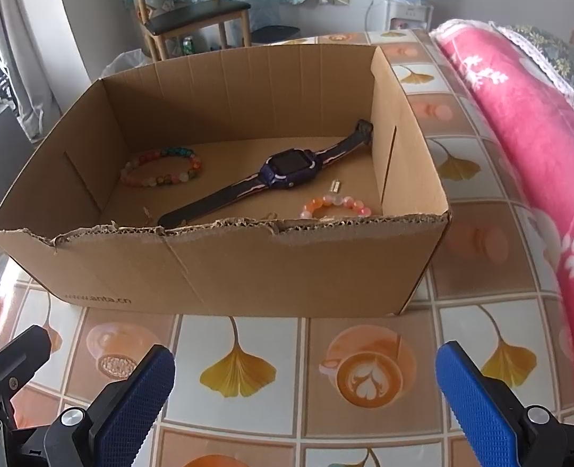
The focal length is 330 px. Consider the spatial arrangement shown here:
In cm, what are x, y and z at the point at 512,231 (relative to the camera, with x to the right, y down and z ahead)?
(20.0, -0.6, 24.2)

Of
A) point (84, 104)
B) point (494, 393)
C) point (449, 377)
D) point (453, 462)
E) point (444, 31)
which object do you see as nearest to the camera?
point (494, 393)

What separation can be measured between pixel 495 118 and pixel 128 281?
0.474 meters

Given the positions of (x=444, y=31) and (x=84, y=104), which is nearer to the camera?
(x=84, y=104)

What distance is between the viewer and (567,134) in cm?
29.3

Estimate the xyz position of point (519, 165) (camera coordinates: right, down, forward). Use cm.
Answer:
(28.1, -8.9, 32.0)

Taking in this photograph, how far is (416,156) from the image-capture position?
0.178 meters

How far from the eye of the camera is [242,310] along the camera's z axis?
8.66 inches

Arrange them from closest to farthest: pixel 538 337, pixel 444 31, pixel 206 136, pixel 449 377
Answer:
pixel 449 377 → pixel 538 337 → pixel 206 136 → pixel 444 31

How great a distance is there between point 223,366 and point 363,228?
0.457 ft

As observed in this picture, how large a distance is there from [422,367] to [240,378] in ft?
0.410

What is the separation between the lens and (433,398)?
18.0 centimetres

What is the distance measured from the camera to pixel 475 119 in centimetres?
33.6

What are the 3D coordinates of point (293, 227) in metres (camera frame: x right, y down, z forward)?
(0.003, -0.002, 0.141)

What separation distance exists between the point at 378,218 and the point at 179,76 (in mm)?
269

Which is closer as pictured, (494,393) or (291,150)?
(494,393)

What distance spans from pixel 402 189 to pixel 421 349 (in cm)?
11.2

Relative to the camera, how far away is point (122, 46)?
56.50 inches

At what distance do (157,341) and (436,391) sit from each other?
20.3 centimetres

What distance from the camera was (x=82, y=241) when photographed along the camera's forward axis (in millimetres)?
155

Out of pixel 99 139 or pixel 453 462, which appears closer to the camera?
pixel 453 462

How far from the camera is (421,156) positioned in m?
0.167

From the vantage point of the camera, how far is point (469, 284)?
0.224 meters
